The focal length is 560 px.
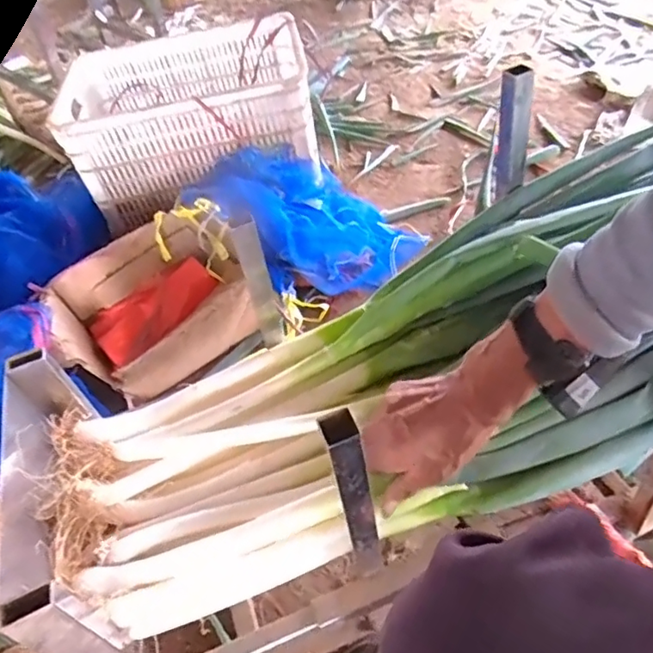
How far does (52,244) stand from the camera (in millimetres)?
1288

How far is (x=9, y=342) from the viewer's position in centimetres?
88.3

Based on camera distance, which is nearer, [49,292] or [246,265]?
[246,265]

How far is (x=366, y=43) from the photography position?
2.330 metres

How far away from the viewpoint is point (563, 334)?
406 millimetres

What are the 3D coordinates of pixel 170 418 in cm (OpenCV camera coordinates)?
(-18.9, 11.2, 67.6)

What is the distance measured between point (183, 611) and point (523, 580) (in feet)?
1.341

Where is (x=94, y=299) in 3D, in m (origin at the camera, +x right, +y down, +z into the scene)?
(-0.446, -0.051, 1.074)

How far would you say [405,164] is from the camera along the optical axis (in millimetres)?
1576

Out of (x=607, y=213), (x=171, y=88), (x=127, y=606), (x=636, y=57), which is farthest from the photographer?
(x=636, y=57)

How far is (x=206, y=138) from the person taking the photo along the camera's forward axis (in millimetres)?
1239

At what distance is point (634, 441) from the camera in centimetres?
55.3

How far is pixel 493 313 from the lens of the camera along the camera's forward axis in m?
0.622

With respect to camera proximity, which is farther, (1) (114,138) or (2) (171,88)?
(2) (171,88)

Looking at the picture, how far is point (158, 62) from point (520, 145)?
1.175 m

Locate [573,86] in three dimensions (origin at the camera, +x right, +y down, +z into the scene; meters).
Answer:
(0.816, -0.793, 1.841)

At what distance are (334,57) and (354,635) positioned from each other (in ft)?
6.854

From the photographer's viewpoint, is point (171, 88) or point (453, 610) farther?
point (171, 88)

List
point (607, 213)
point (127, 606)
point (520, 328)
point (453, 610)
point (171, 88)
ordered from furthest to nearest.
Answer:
1. point (171, 88)
2. point (607, 213)
3. point (127, 606)
4. point (520, 328)
5. point (453, 610)

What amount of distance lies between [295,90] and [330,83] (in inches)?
31.07

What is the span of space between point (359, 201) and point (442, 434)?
92.8 cm

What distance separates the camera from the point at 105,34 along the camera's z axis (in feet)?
6.574

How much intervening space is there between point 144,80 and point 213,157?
1.435 ft
